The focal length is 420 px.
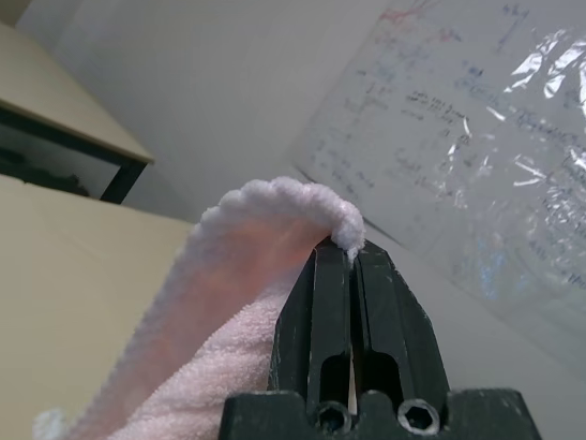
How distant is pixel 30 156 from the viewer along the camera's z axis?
2.676m

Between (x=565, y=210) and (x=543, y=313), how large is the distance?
12.17 inches

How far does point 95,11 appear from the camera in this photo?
103.12 inches

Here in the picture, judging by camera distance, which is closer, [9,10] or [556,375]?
[556,375]

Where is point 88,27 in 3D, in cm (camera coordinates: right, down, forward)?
(-127.3, -120.0, 262.7)

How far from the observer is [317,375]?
75mm

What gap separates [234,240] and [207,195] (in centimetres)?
183.4

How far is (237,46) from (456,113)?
3.615 feet

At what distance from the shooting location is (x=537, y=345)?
1.187m

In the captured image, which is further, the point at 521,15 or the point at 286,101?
the point at 286,101

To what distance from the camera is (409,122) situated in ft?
4.967

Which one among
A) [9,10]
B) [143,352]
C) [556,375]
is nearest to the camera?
[143,352]

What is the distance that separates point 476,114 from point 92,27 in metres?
2.366

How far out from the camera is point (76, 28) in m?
2.692

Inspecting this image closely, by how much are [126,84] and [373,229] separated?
5.478 feet

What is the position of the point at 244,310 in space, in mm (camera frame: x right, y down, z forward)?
(-14, 28, 130)

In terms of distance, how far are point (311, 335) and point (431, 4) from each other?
69.73 inches

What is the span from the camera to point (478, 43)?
56.98 inches

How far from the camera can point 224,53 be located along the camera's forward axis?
6.676ft

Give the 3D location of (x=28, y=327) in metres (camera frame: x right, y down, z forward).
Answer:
(-0.292, 0.119, 0.472)

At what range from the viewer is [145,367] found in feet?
0.532

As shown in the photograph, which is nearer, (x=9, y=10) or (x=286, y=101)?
(x=286, y=101)

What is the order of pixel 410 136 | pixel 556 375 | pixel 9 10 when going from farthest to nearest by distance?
pixel 9 10 > pixel 410 136 > pixel 556 375
